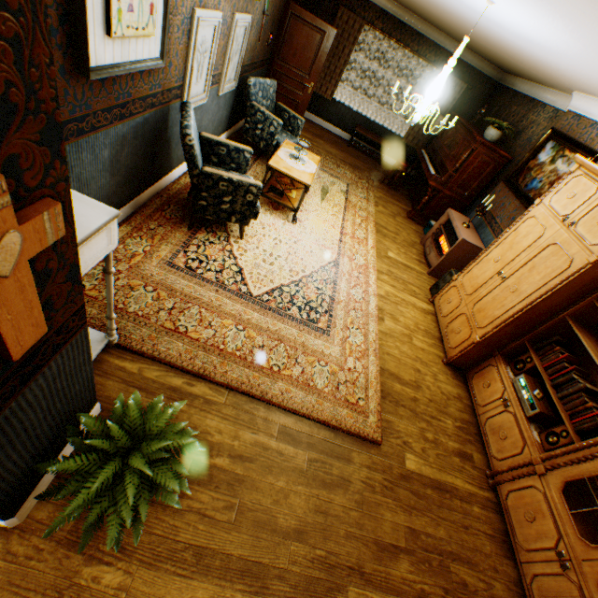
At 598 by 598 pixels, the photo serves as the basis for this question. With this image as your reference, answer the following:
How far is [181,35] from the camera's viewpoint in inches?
120

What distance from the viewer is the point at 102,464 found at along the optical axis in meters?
1.58

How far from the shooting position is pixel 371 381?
11.1ft

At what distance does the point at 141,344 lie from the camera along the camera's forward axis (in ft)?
8.53

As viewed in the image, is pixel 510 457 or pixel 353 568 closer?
pixel 353 568

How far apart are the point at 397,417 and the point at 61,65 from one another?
4047 mm

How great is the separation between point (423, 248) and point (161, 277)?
5.42 meters

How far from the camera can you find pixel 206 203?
343 cm

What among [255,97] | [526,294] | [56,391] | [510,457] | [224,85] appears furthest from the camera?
[255,97]

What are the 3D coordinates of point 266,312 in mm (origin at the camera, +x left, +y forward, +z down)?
(368, 3418, 155)

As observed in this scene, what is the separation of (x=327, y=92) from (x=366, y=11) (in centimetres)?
191

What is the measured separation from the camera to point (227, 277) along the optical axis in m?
3.52

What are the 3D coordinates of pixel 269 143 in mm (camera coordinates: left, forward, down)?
(534, 5426, -2823)

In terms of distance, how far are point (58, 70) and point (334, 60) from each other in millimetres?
8498

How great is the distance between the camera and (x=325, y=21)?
7812 mm

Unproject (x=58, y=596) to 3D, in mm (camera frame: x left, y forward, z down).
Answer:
(1275, 1585, 1578)

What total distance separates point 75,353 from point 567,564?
3.78m

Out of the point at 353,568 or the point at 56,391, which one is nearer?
the point at 56,391

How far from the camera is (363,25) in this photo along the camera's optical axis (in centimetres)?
766

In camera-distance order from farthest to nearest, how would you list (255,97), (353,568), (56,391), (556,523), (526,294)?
(255,97)
(526,294)
(556,523)
(353,568)
(56,391)

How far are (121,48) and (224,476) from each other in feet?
10.9

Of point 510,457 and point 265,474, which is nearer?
point 265,474

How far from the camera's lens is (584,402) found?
2783mm
